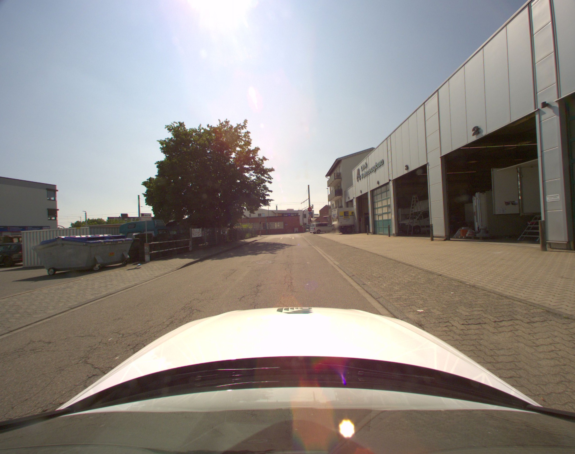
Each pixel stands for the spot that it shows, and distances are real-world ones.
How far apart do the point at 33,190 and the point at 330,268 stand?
52.7 metres

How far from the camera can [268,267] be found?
8.20 m

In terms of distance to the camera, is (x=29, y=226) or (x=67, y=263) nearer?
(x=67, y=263)

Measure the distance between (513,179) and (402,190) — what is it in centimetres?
1916

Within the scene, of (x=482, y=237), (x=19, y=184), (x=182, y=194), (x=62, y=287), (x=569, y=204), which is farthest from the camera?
(x=19, y=184)

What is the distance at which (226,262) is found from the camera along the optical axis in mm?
10047

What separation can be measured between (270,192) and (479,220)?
715 inches

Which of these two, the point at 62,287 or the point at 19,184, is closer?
the point at 62,287

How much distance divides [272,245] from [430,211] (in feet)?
38.8

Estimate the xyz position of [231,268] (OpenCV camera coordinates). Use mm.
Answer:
(-2330, 1646, 8367)

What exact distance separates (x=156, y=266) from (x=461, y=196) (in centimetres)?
3597

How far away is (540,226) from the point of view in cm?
710

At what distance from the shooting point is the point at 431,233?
12.7 meters

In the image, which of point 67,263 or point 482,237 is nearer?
point 67,263

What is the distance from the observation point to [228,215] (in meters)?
23.0

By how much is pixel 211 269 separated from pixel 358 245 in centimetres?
937

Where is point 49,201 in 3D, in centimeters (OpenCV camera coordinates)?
(-4228, -422, 3756)

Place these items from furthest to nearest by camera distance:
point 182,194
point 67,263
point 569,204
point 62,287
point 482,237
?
point 182,194 > point 482,237 > point 67,263 > point 569,204 > point 62,287

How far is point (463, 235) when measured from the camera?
42.3 feet

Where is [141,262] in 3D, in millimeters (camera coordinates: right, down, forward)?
(-7389, 1786, 10605)

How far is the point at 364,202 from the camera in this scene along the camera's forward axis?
97.5ft

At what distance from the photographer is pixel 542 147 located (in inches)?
286

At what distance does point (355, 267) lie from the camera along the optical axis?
7424 millimetres
